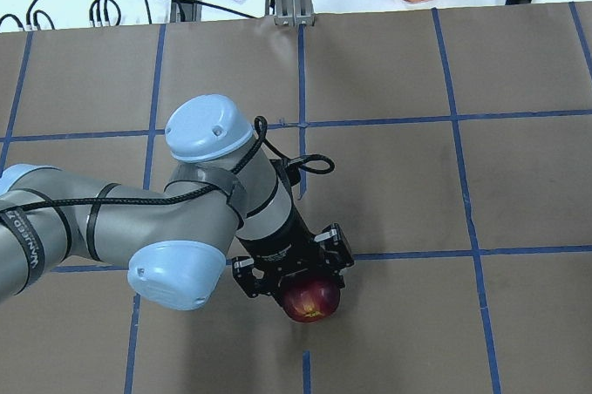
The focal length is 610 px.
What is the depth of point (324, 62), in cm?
103.5
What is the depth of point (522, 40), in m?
1.033
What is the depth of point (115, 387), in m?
0.825
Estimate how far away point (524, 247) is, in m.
0.873
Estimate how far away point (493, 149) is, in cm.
94.5
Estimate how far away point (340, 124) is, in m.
0.983
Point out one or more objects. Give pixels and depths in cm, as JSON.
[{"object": "black power adapter", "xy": [192, 11], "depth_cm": 116.5}]
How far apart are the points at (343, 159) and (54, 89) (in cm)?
51.4
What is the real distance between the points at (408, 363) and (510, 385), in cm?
13.4
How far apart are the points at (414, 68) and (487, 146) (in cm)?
19.1
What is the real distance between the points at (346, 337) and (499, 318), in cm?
21.1
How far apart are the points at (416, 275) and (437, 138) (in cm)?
23.7
